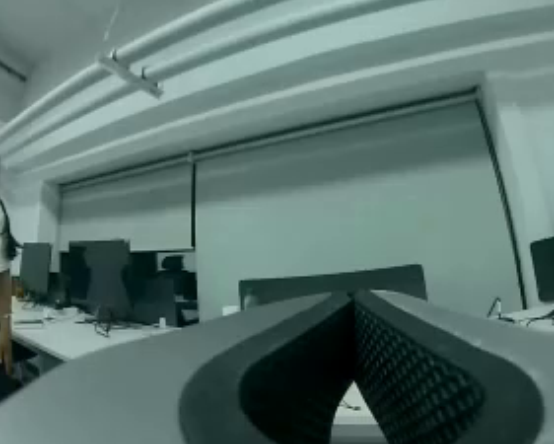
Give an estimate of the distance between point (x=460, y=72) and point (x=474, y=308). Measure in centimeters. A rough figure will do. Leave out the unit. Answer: 110
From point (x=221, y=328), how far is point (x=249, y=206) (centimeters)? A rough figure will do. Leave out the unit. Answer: 168
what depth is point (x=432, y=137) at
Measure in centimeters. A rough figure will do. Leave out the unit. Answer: 129
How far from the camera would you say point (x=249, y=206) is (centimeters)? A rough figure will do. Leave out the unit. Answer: 176
